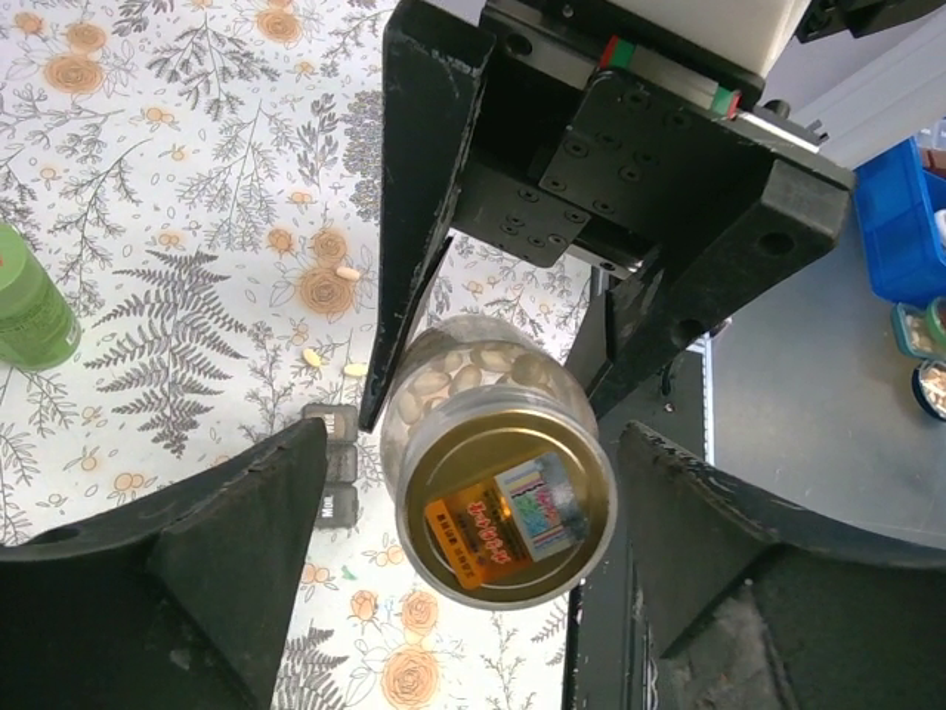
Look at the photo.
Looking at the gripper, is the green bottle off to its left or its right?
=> left
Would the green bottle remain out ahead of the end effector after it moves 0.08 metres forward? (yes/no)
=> Yes
